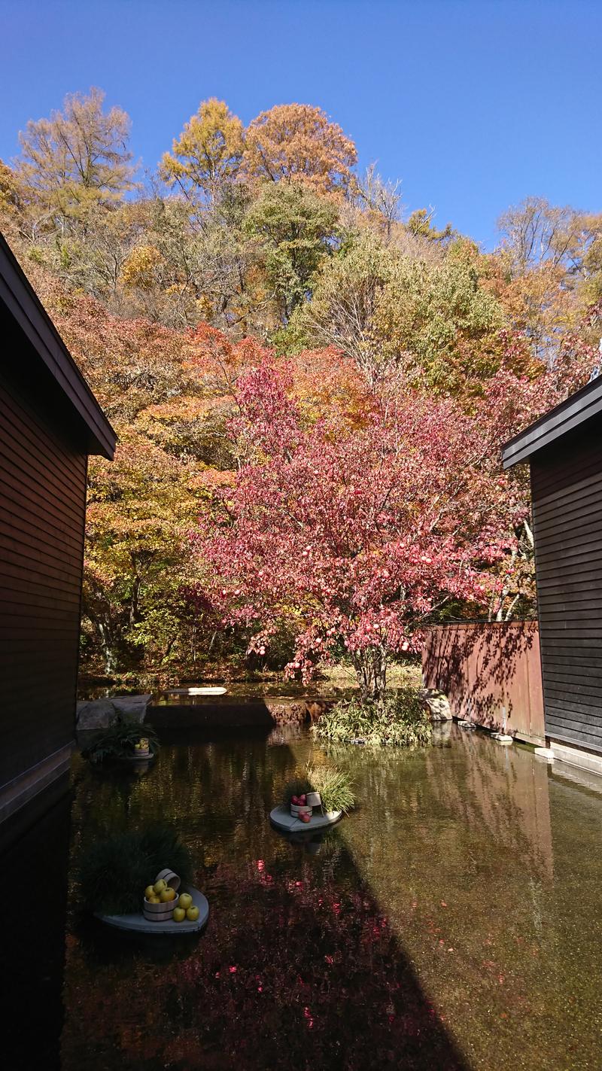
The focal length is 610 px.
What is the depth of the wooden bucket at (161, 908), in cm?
356.6
